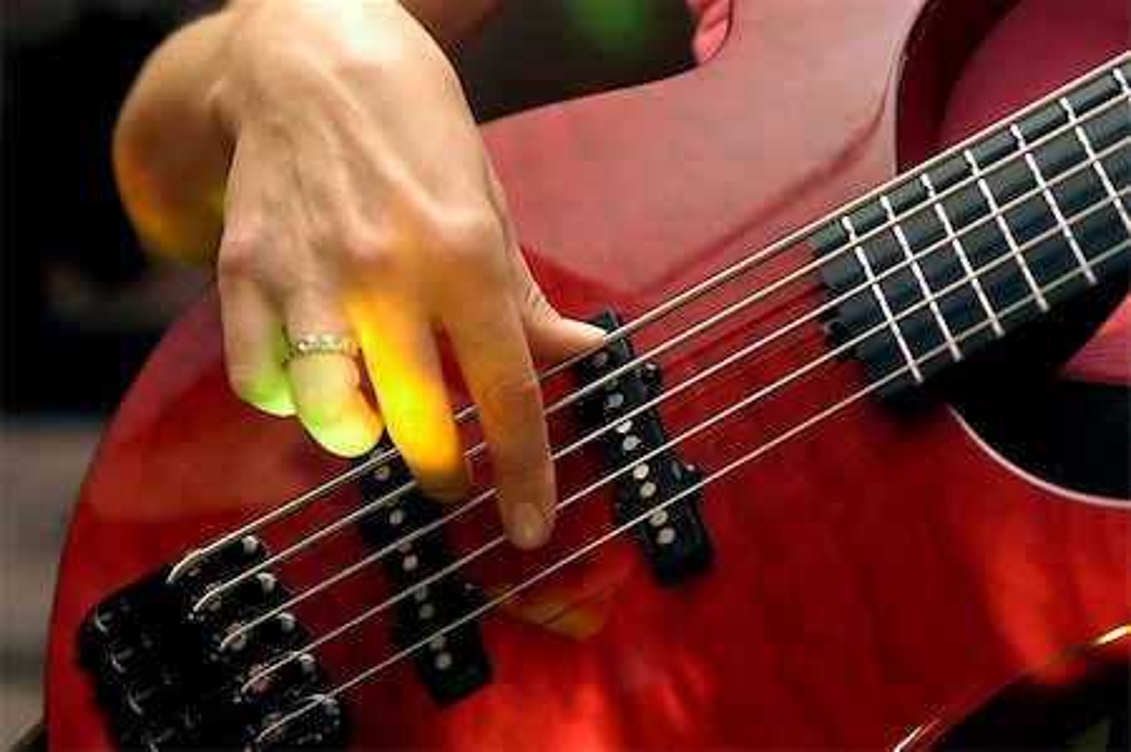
### Let me know the depth of the fret wire seen at (880, 298). A rough figure will do. Write numbers in words.
sixty-eight centimetres

### depth of pixel (247, 464)
A rough figure will do. Write numbers in words.
seventy-one centimetres

### For pixel (159, 469) and pixel (498, 350), which is farther from the camera?
pixel (159, 469)

### How far back from the lens is pixel (750, 164)? A rough figure will do. Write numbers in words.
seventy-one centimetres

### From the fret wire seen at (880, 298), how far is pixel (498, 350)? A rough figure will do. Write numbers in words.
fourteen centimetres

